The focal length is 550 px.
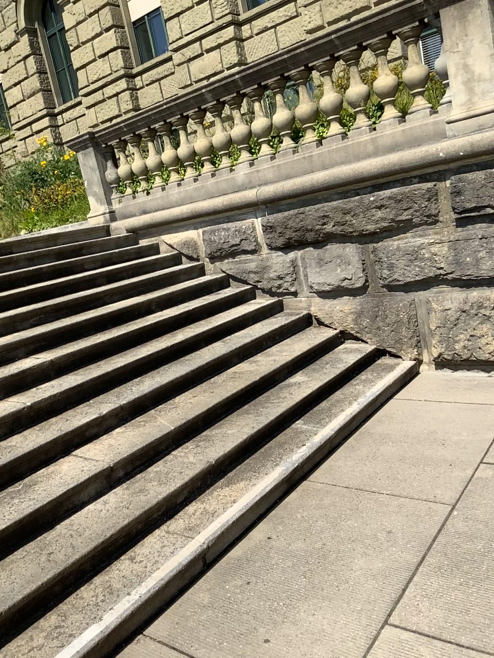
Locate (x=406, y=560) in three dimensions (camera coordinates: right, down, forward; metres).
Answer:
(0.68, 1.02, 2.33)

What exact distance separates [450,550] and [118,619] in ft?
4.59

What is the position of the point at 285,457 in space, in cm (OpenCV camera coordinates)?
(24, 81, 328)

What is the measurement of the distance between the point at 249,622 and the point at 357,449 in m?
1.50

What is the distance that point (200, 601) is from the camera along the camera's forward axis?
2.33 meters

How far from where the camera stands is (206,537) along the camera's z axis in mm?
2580

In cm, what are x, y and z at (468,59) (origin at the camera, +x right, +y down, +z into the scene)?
(158, -187, 389)

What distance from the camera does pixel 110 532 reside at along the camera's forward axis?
255 centimetres

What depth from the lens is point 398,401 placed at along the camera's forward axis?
409 centimetres

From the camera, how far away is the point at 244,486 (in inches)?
118

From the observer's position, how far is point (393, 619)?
2.02 m

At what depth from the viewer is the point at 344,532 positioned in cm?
262

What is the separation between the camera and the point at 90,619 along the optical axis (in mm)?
2197

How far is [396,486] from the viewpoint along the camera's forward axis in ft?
9.64

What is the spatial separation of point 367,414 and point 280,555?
5.40 ft

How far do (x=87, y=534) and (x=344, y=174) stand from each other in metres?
3.45
